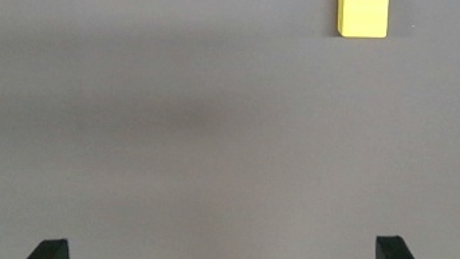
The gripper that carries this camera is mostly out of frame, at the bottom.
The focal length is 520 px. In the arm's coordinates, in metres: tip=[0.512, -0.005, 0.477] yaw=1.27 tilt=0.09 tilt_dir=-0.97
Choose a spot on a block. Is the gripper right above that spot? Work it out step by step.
Block: at (364, 16)
Where the gripper would land: (266, 35)
Error right in the picture: about 0.110 m
Error up in the picture: about 0.027 m
Picture right, in the arm's axes = (cos(yaw), sin(yaw)) = (cos(1.27), sin(1.27)) = (0.296, 0.955)
Picture up, in the arm's axes = (-sin(yaw), cos(yaw)) = (-0.955, 0.296)
Move = error right * picture right + error up * picture up = 0.110 * (0.296, 0.955) + 0.027 * (-0.955, 0.296) = (0.007, 0.113) m
Goal = tip + move = (0.512, -0.005) + (0.007, 0.113) = (0.519, 0.108) m
Length of the move = sqrt(0.007^2 + 0.113^2) = 0.113 m
Lined up (within 0.02 m)? 0.113 >= 0.02, so no
